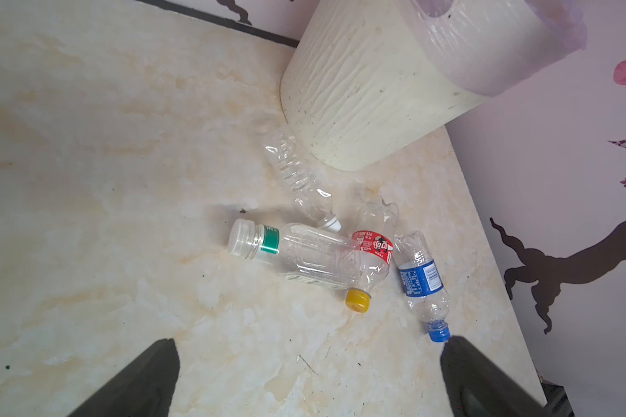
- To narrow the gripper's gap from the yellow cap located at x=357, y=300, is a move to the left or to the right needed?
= right
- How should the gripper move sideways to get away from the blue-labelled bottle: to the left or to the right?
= left
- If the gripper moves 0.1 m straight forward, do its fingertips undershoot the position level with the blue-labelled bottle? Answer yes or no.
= Yes
